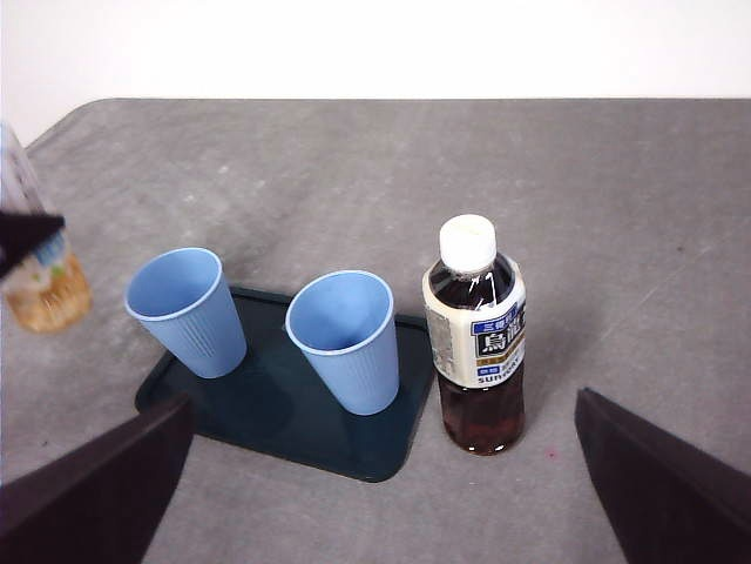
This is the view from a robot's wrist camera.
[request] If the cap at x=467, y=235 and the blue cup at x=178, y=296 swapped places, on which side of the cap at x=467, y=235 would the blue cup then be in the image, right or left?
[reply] right
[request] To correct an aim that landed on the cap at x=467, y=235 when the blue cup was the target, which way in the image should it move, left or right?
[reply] left
